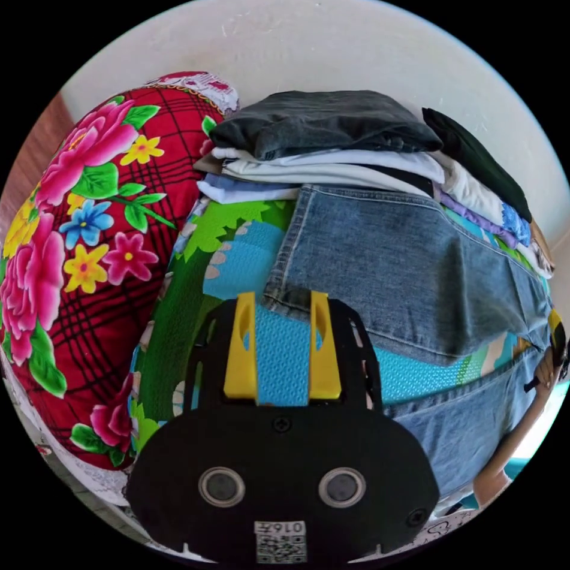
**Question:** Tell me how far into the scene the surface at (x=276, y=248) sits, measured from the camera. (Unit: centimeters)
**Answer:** 22.2 centimeters.

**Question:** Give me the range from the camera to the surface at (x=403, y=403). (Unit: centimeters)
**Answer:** 13.6 centimeters.

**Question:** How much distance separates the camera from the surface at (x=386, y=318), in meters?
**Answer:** 0.171 meters.

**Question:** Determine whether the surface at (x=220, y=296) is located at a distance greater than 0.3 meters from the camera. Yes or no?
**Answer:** No.

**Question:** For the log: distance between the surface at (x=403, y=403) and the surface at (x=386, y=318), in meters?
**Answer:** 0.106 meters.

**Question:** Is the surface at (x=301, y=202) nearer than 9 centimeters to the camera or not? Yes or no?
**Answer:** No.

